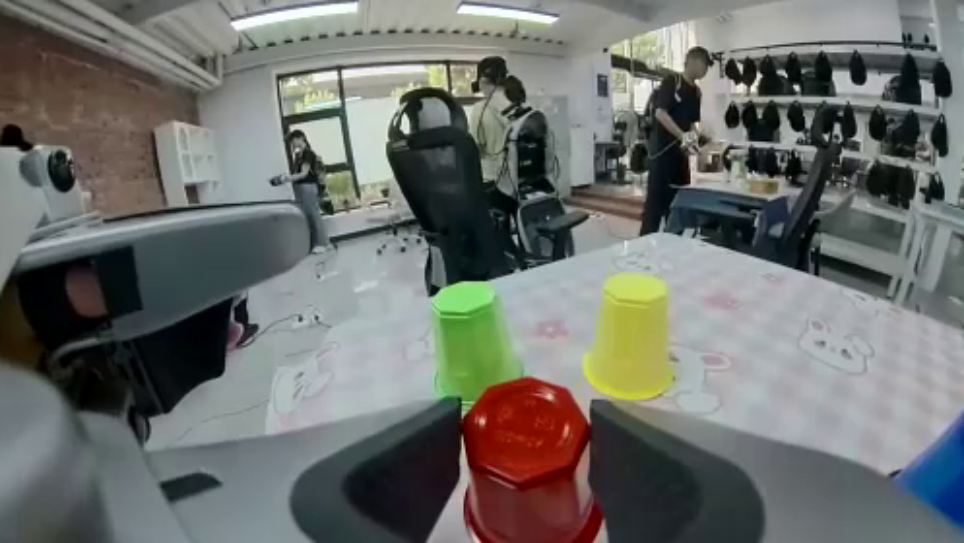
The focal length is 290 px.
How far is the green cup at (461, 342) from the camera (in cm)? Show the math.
Actual span ≈ 5.6 cm
Opposite edges: (433, 352), (507, 328)
Span in the image = √((507 - 433)² + (352 - 328)²) = 78 px
Distance = focal length × actual span / span in the image = 290 × 5.6 / 78 = 20.8 cm
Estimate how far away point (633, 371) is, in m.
0.191
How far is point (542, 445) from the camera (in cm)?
8.6
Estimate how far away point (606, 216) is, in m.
3.991
